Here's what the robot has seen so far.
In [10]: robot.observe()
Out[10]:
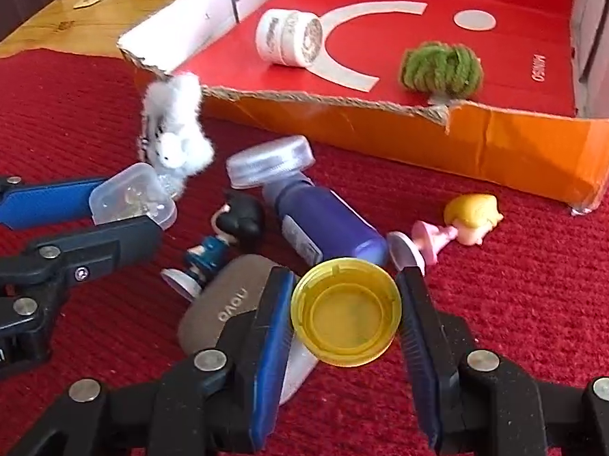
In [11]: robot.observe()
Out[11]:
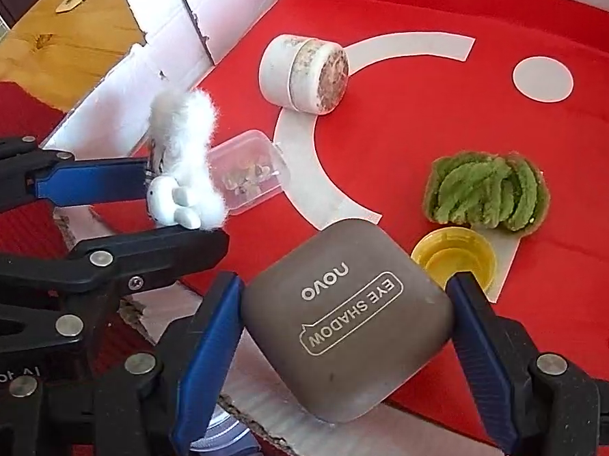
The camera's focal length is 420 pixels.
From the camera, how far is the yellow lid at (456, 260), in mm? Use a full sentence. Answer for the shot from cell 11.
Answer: In camera coordinates, the yellow lid at (456, 260) has a depth of 148 mm.
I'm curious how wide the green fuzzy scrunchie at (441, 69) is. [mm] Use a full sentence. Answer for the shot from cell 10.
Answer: The true width of the green fuzzy scrunchie at (441, 69) is 27 mm.
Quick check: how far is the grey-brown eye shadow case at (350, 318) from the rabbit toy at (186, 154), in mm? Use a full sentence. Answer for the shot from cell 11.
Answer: Going straight from the grey-brown eye shadow case at (350, 318) to the rabbit toy at (186, 154) covers 72 mm.
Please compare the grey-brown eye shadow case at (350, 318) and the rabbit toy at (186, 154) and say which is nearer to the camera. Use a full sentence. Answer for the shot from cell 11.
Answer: Of the rabbit toy at (186, 154) and the grey-brown eye shadow case at (350, 318), the one nearer the lens is the grey-brown eye shadow case.
